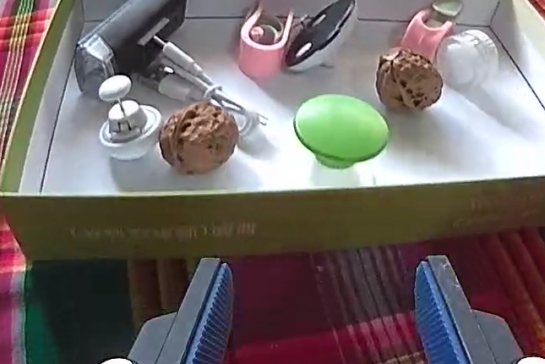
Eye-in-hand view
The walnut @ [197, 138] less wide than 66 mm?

yes

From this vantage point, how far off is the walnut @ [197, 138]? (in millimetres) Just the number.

175

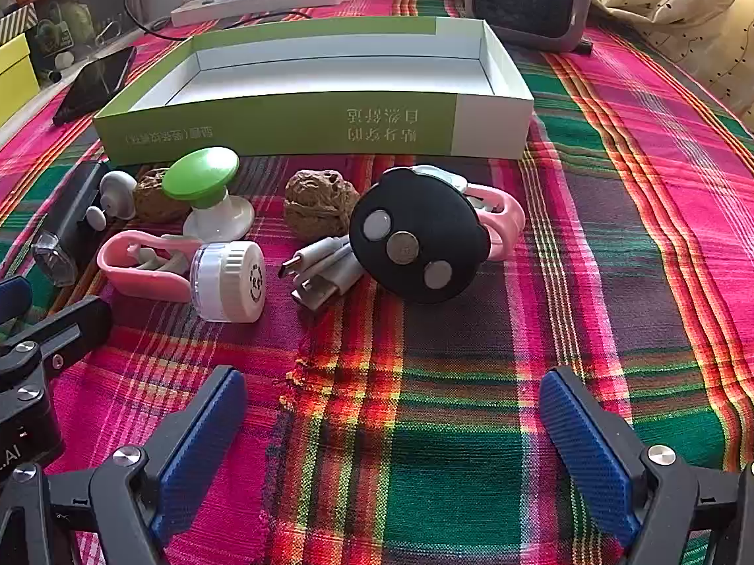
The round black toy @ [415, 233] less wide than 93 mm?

yes

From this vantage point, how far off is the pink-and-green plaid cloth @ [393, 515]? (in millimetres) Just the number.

92

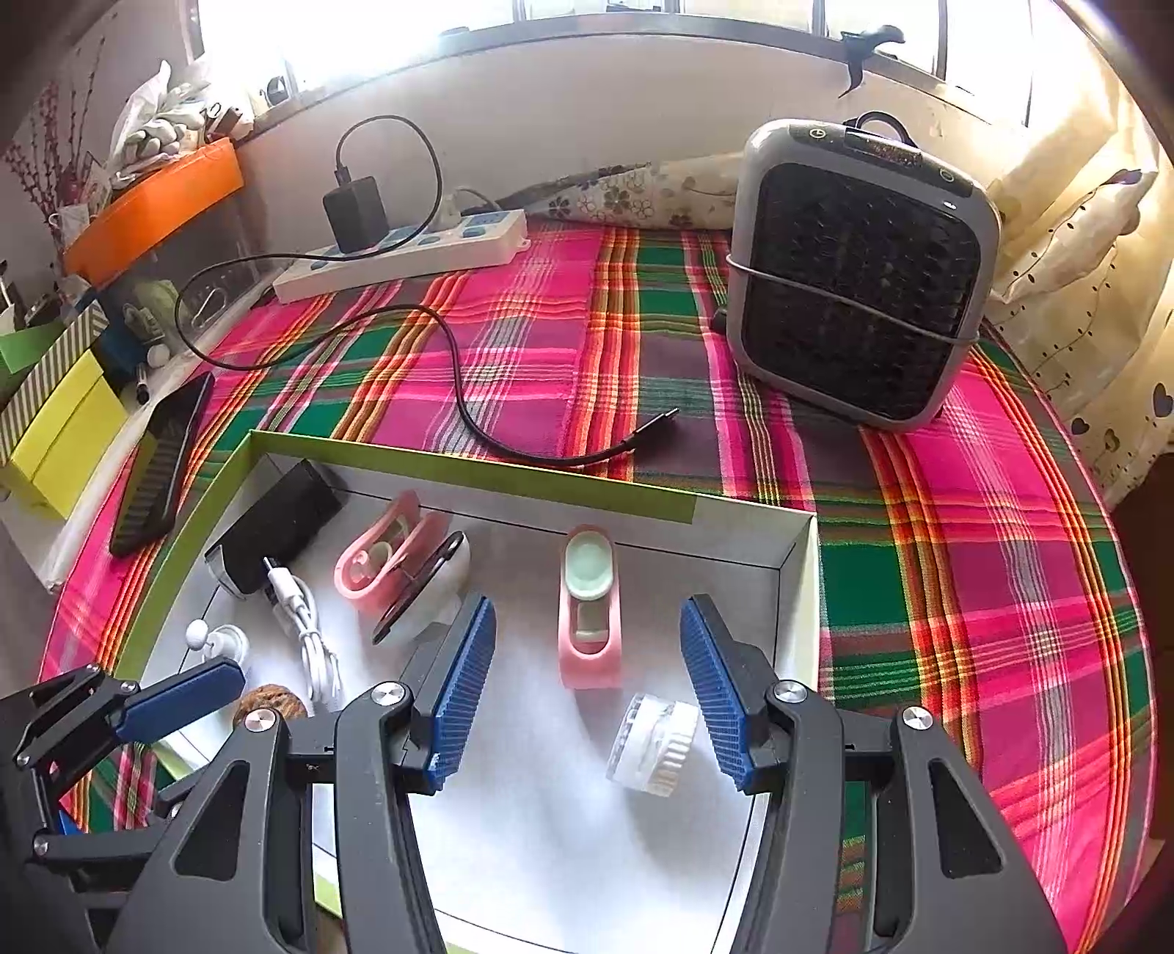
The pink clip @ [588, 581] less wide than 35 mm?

yes

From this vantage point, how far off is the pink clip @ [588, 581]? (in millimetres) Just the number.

130

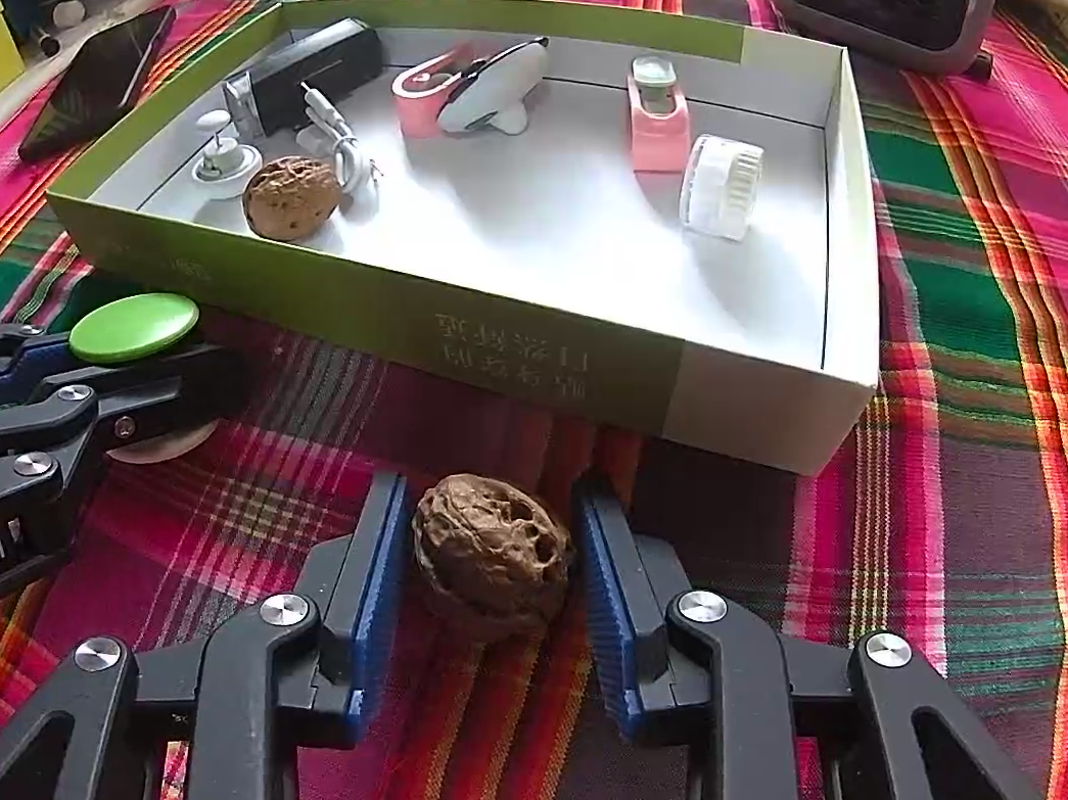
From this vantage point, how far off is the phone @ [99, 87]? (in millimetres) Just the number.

293

